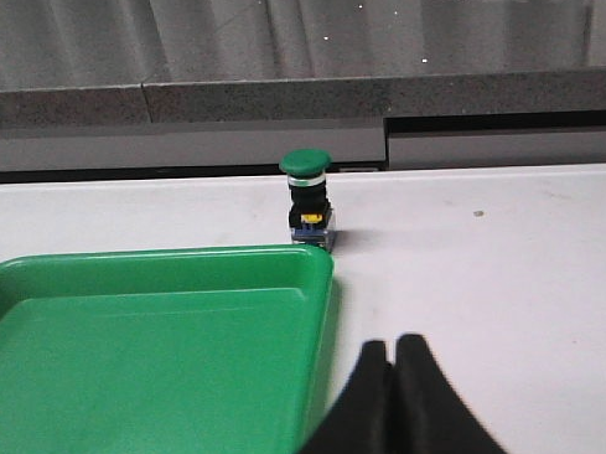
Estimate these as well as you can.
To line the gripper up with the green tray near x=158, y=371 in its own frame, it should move 14.5 cm left and 14.8 cm down.
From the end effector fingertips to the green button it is 34.7 cm.
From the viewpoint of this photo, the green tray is 37.4 cm away.
